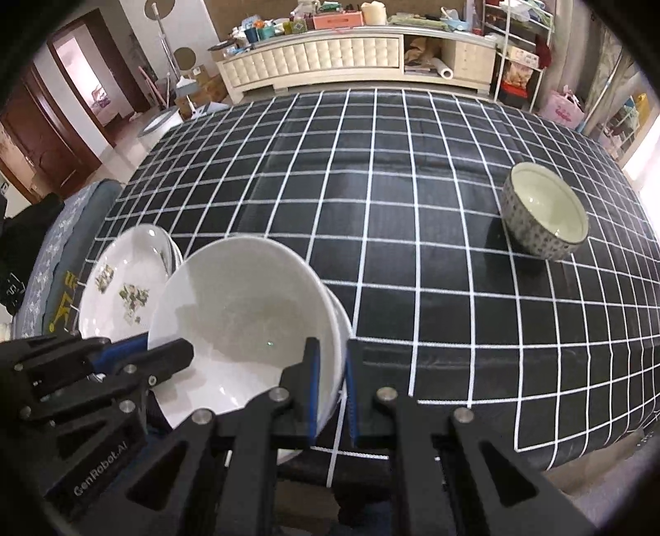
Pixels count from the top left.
> Find a large white bowl. Give the pixel, then the depth in cm.
(243, 313), 15.6 centimeters
> Say the depth of point (470, 154). Report lengths in cm.
about 26.6 centimeters
> Looking at this photo, what's the depth of point (476, 174)? Report lengths in cm.
about 25.0 centimeters
> Check: the white grid at (371, 198) nearer than 50 centimeters to camera? Write 1 for yes and 0 for no.
1
> Straight-line distance, the floral white plate at (123, 288) to point (222, 340)? Report lengths in cm.
about 19.3 centimeters
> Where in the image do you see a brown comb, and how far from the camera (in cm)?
no brown comb visible
